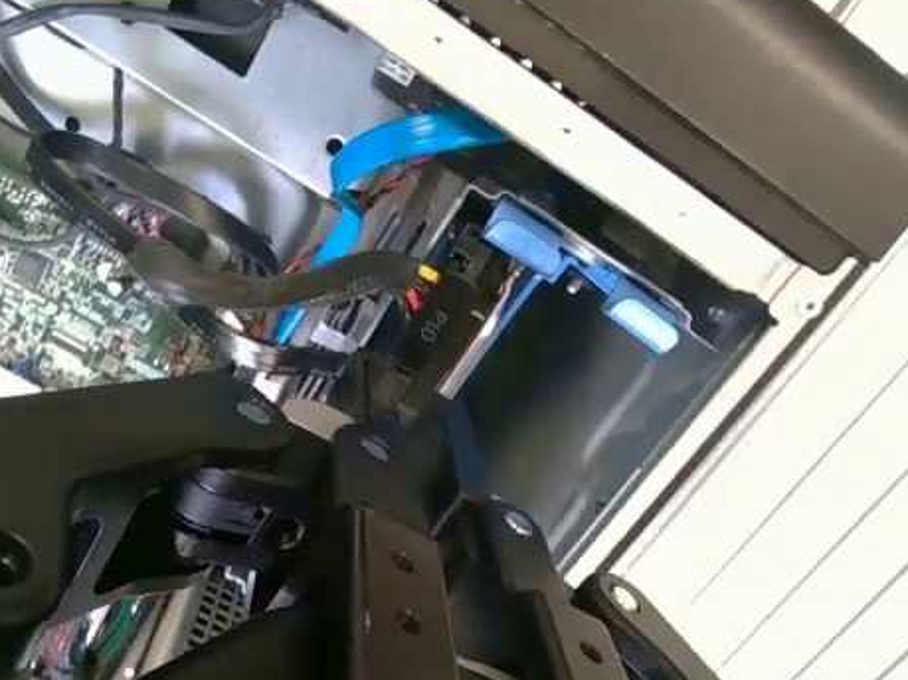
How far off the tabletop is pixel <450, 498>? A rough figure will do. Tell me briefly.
Measured up from the tabletop, pixel <450, 498> is at 0.20 m.
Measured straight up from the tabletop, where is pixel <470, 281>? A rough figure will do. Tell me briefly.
Measured up from the tabletop, pixel <470, 281> is at 0.15 m.
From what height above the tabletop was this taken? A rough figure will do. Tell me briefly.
The lens's height over the tabletop is 0.32 m.
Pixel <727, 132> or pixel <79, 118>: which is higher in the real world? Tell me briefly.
The one that's higher is pixel <727, 132>.
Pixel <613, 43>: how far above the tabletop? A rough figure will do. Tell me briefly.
Measured up from the tabletop, pixel <613, 43> is at 0.16 m.
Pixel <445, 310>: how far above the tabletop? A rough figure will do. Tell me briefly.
Pixel <445, 310> is 0.15 m above the tabletop.
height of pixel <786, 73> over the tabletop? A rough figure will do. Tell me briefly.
Pixel <786, 73> is 0.16 m above the tabletop.
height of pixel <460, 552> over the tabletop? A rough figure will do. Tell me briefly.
Measured up from the tabletop, pixel <460, 552> is at 0.21 m.
